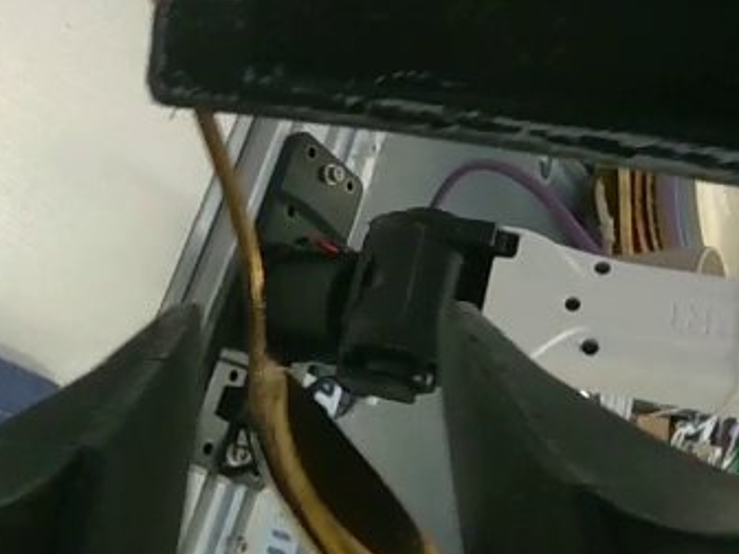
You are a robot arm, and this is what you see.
Pixel (649, 293) is at a depth of 37.0 centimeters.
Pixel (53, 218) lies at roughly 38.1 centimeters from the camera.
The estimated distance from pixel (25, 45) to pixel (108, 333) is 14.0 centimeters.
As the crow flies, pixel (572, 533) to pixel (537, 225) is 70.6 centimeters.
